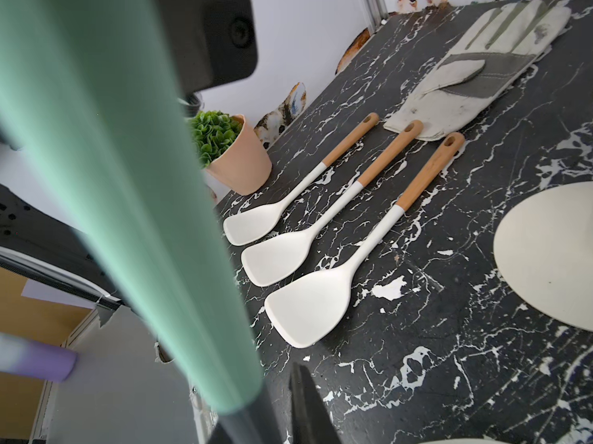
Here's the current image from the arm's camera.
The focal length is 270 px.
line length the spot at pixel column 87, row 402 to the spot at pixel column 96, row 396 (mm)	33
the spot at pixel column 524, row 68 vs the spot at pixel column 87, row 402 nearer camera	spot at pixel column 524, row 68
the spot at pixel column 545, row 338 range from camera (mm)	239
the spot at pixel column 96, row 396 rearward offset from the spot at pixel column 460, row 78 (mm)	87
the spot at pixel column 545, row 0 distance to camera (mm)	433
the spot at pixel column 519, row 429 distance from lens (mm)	219
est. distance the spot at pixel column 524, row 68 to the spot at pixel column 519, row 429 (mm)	402
